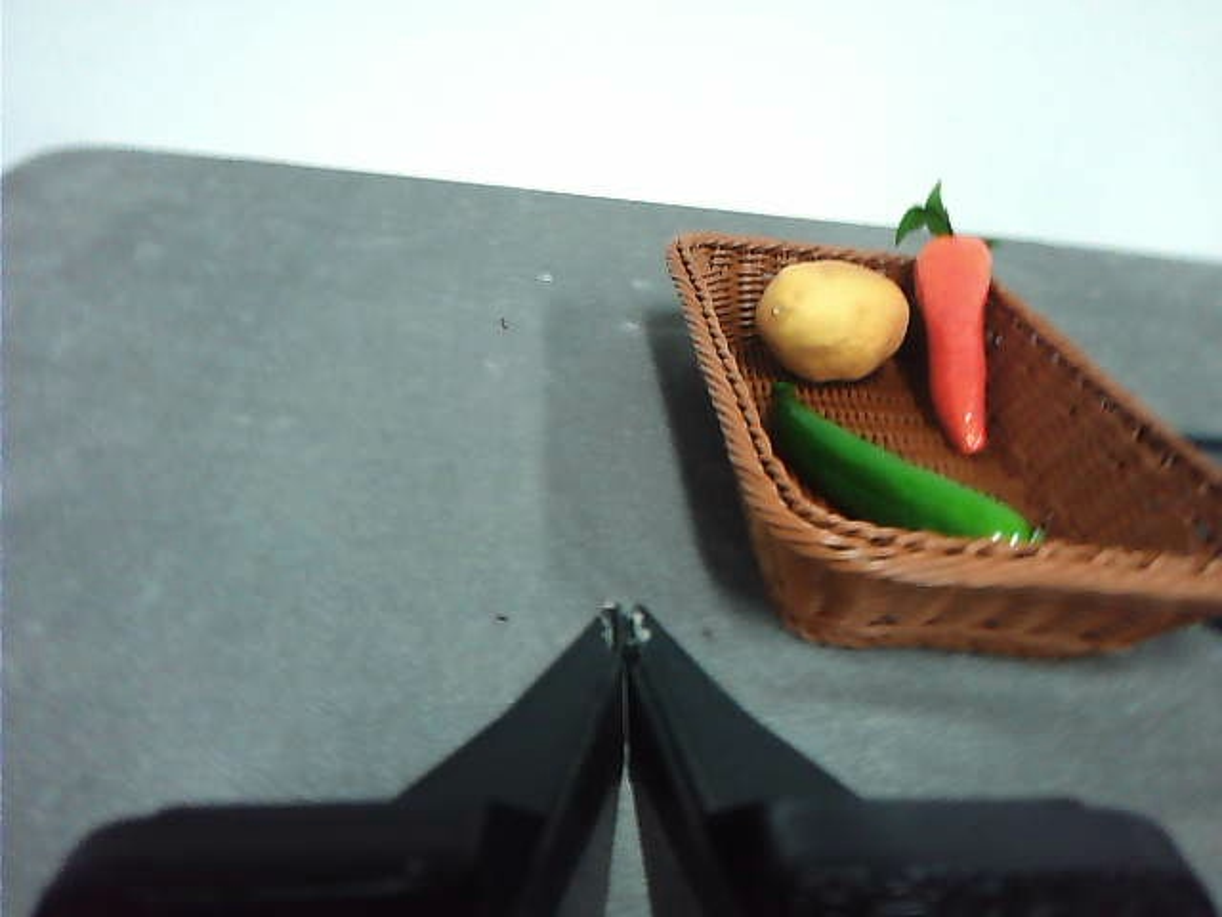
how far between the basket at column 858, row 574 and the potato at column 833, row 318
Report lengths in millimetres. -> 200 mm
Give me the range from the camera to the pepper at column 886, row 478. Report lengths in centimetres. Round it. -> 34 cm
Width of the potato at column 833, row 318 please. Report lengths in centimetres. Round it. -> 8 cm
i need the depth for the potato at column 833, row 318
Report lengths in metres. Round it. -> 0.43 m
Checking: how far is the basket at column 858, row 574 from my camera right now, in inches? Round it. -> 10 in
